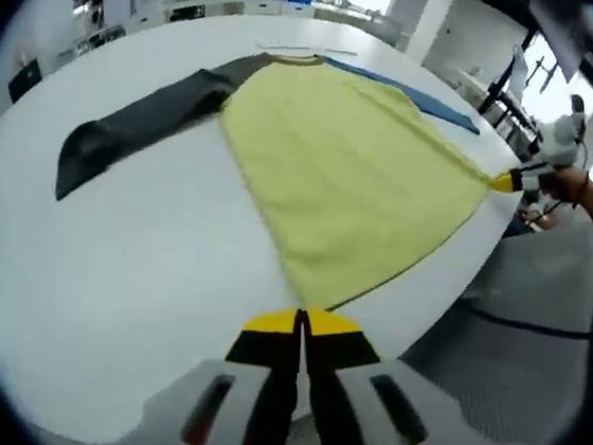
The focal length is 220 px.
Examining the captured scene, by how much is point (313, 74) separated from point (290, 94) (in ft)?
0.348

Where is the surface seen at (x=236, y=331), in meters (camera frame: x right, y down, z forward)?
(-0.041, 0.074, 0.135)

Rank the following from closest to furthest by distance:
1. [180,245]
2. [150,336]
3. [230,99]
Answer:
[150,336] < [180,245] < [230,99]

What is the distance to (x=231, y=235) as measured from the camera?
0.553 feet

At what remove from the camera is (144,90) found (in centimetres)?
25.4

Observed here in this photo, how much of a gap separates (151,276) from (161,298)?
19 millimetres

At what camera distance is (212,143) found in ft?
0.699

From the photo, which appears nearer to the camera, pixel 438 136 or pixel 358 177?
pixel 358 177

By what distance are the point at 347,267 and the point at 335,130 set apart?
16.9 cm

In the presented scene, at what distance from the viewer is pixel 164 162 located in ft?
0.628

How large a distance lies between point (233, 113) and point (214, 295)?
20.3cm

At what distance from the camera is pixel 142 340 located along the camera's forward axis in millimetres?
115

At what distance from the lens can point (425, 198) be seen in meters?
0.227

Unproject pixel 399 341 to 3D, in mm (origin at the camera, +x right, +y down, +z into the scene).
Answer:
(82, 96, 146)

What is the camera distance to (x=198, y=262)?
154 millimetres

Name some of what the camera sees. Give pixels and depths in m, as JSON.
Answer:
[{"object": "white table", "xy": [110, 263], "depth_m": 0.135}, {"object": "yellow garment", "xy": [354, 179], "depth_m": 0.218}]

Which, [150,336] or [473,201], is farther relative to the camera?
[473,201]

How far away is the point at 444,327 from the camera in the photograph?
0.148 meters
